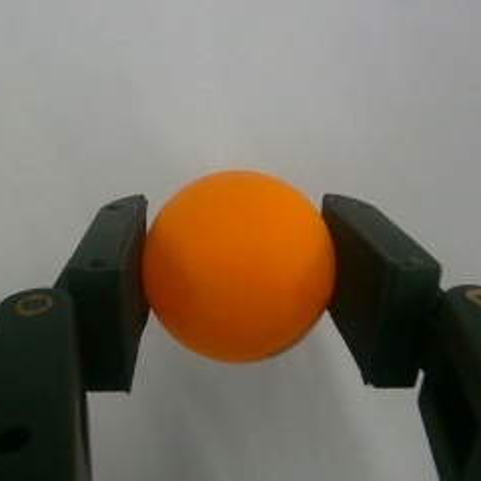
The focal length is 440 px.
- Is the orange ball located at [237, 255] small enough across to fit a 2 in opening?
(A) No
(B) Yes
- B
